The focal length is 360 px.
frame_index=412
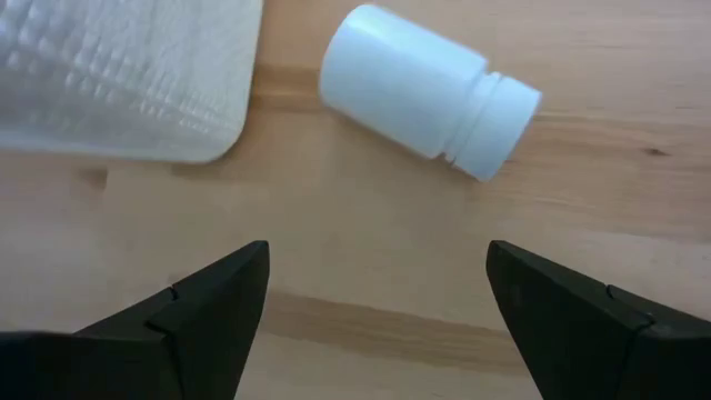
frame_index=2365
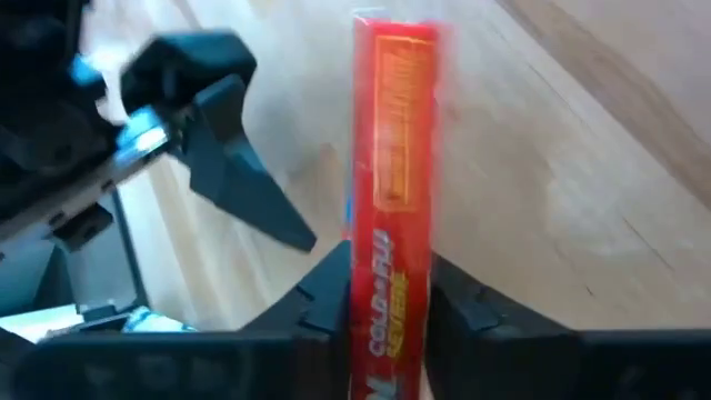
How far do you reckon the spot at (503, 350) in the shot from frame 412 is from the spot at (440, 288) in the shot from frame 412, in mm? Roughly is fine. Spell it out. Thirty-four millimetres.
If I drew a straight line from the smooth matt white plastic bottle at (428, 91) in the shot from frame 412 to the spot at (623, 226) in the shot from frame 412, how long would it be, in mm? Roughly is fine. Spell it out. Ninety-six millimetres.
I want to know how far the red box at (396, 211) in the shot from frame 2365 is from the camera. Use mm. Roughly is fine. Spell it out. Seventy-three millimetres.
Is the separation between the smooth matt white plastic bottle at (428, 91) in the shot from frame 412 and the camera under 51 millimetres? Nope.
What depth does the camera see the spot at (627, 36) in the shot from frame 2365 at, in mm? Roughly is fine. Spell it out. One hundred eight millimetres.
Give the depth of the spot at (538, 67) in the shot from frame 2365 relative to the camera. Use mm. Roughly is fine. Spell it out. One hundred twenty millimetres.
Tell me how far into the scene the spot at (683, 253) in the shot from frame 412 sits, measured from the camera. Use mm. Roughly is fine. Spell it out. One hundred thirty-seven millimetres.
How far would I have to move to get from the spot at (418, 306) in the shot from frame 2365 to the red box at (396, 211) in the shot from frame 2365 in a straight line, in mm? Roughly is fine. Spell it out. Twenty-one millimetres.
